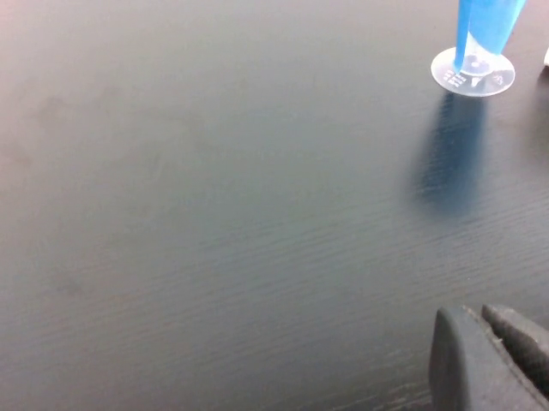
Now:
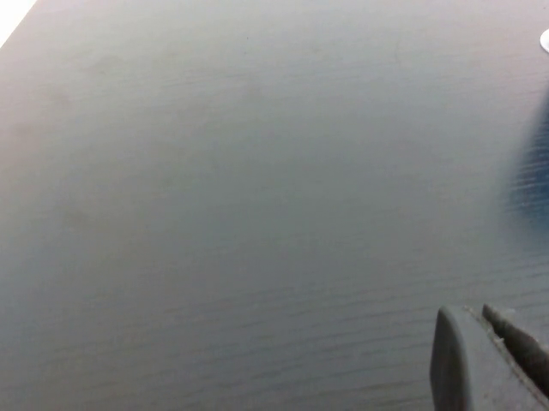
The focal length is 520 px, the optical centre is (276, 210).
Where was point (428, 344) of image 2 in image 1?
[362, 385]
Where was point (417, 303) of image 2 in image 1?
[353, 352]
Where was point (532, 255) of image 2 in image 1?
[428, 302]
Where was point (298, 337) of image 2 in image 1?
[274, 391]
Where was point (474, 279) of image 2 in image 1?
[390, 327]
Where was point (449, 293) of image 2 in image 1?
[374, 341]
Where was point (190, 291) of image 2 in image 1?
[189, 361]
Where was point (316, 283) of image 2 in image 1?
[282, 343]
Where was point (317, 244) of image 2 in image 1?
[278, 307]
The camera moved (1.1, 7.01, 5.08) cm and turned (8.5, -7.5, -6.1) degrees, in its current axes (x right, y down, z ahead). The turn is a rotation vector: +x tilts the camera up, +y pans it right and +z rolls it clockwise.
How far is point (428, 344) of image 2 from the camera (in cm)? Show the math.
Same point in image 1: (362, 385)
Lens distortion: small
Without the rotation = (362, 385) rotated by (-8.5, 7.5, 6.1) degrees = (417, 496)
Disparity in y = 496 - 344 = 152 px
Pixels from centre = 496 - 210 = 286 px
Depth = (focal length * move down - pixels from centre * move ahead) / disparity = (520 * 7.01 - 286 * 5.08) / 152 = (3645.2 - 1452.88) / 152 = 2192.32 / 152 = 14.4 cm
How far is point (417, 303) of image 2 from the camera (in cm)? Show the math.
Same point in image 1: (353, 352)
Lens distortion: small
Without the rotation = (353, 352) rotated by (-8.5, 7.5, 6.1) degrees = (409, 456)
Disparity in y = 456 - 303 = 153 px
Pixels from centre = 456 - 210 = 246 px
Depth = (focal length * move down - pixels from centre * move ahead) / disparity = (520 * 7.01 - 246 * 5.08) / 153 = (3645.2 - 1249.68) / 153 = 2395.52 / 153 = 15.7 cm
